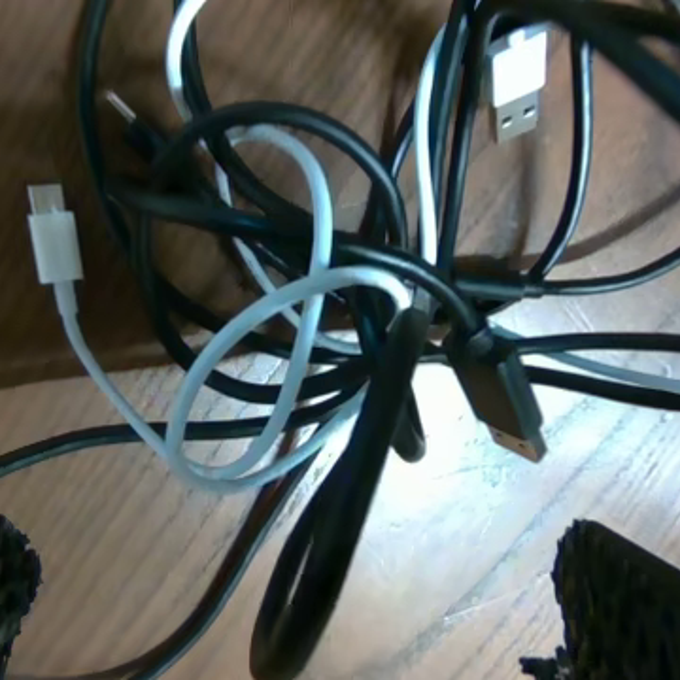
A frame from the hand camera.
- Right or left: which way to slide the gripper toward the black USB plug @ (486, 361)?
- Right
- Say the move that gets the fingers lined up with the white USB plug @ (514, 55).
- 0.053m to the right and 0.069m up
- How deep is the white USB plug @ (514, 55) relative to the fingertips, in the gripper's pointing direction?
- 0.090m
- up or down, gripper frame, gripper line to the black USB plug @ (486, 361), how far
- 0.016m up
